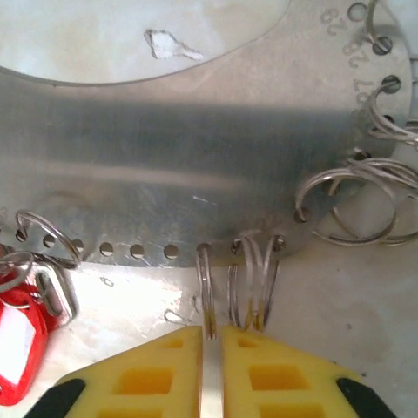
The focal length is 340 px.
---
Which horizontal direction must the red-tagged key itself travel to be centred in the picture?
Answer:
Right.
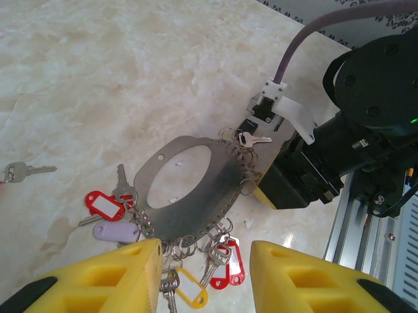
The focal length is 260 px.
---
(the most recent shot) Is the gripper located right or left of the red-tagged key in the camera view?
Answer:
Right.
